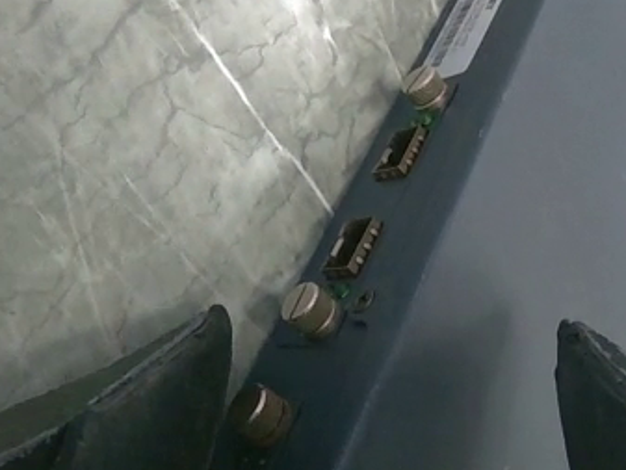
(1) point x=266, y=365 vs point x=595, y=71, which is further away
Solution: point x=595, y=71
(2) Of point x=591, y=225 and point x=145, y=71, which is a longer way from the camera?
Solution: point x=591, y=225
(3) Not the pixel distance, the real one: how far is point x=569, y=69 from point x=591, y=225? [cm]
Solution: 4.3 centimetres
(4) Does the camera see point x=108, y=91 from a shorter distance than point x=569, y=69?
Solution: yes
